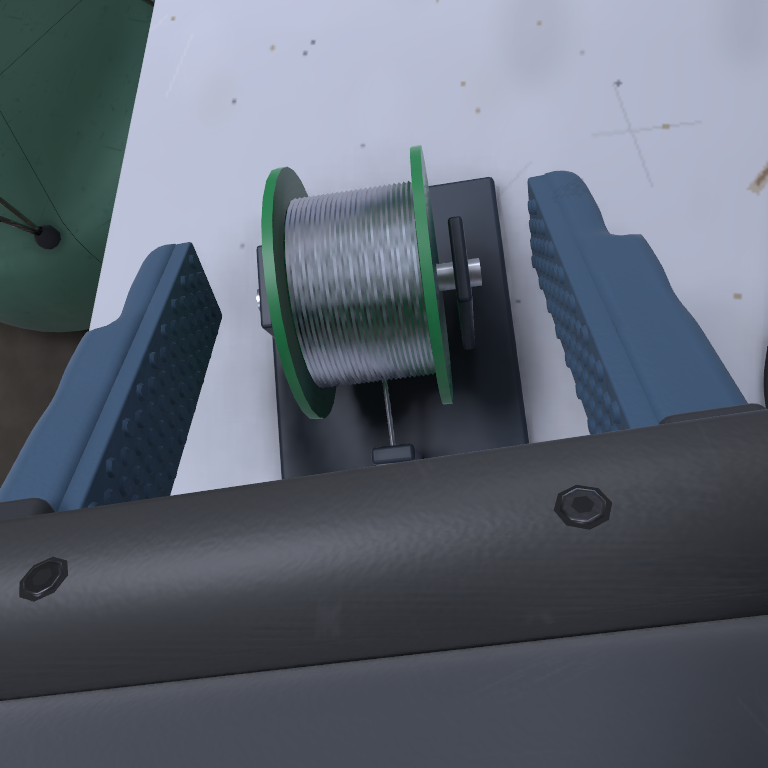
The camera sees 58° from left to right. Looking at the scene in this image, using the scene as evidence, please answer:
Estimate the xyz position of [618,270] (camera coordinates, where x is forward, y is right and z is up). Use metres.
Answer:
(0.107, 0.036, 0.018)

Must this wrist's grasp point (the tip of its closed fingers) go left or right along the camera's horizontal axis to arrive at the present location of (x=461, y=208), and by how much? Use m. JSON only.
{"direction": "right", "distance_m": 0.025}

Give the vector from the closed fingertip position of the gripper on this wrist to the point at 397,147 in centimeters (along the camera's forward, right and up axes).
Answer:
(4.6, 0.8, 3.8)

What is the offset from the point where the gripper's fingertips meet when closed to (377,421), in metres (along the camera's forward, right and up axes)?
(0.028, 0.003, -0.038)

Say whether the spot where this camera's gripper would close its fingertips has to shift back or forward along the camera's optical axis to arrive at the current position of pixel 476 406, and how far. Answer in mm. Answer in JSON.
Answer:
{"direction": "forward", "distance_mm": 25}

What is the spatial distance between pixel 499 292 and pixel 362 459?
56 millimetres

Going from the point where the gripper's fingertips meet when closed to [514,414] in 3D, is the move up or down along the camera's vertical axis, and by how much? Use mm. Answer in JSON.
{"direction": "down", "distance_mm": 36}

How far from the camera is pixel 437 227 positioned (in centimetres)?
18.4

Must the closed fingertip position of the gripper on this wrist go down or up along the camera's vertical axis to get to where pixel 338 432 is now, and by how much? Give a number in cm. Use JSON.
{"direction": "down", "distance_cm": 4.1}

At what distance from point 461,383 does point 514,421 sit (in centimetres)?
1.6

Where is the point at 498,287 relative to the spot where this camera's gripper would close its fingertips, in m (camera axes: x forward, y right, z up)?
(0.029, 0.034, -0.004)

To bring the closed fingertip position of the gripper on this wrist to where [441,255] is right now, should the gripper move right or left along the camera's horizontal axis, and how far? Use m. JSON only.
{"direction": "right", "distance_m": 0.019}

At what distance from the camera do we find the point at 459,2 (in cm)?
20.1

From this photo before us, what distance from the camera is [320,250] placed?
13.1 cm

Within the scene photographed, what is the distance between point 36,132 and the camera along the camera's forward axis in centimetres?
84.6

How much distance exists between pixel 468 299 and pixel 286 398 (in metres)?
0.066

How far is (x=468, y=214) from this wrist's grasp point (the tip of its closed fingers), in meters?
0.046

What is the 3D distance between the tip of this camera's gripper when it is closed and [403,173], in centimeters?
5.4

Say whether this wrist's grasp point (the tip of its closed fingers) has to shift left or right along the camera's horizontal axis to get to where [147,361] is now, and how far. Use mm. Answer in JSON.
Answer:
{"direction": "left", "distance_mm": 36}

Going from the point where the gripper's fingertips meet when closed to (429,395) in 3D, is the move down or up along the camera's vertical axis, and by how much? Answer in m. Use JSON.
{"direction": "down", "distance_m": 0.032}
